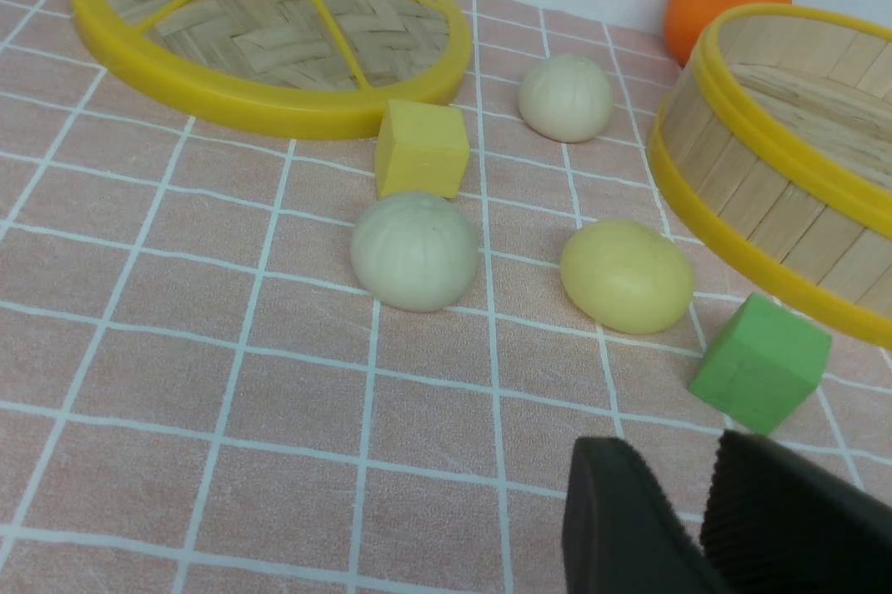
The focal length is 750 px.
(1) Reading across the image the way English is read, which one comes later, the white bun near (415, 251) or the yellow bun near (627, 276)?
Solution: the yellow bun
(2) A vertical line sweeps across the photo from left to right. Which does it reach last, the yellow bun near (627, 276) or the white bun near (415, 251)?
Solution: the yellow bun
